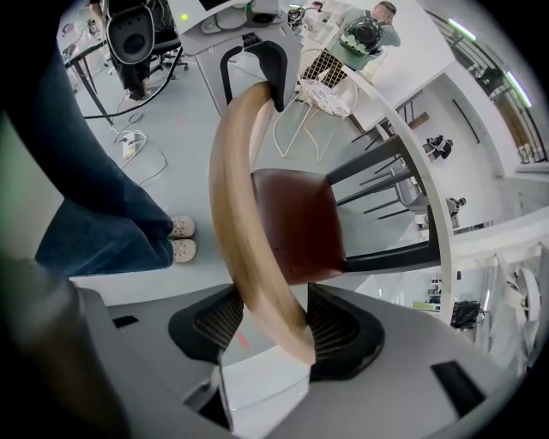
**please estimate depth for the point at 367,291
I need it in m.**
1.073 metres

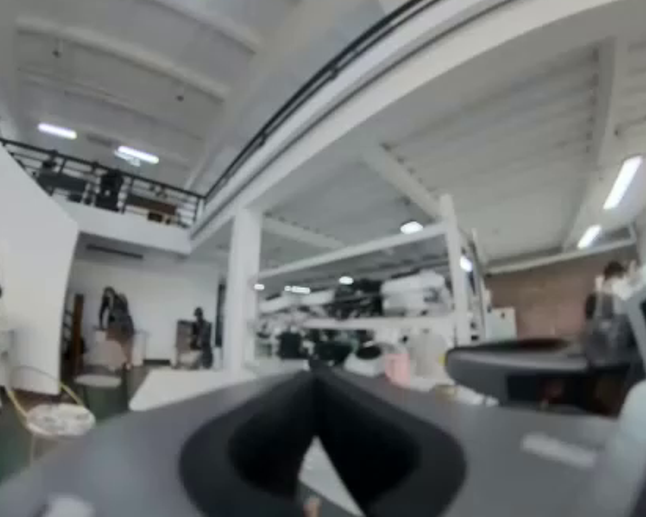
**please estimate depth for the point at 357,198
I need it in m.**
2.876 metres

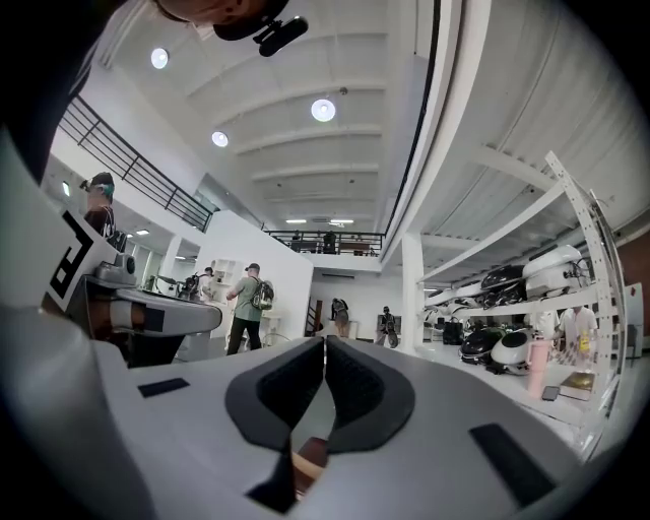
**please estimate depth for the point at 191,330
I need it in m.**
0.109 metres

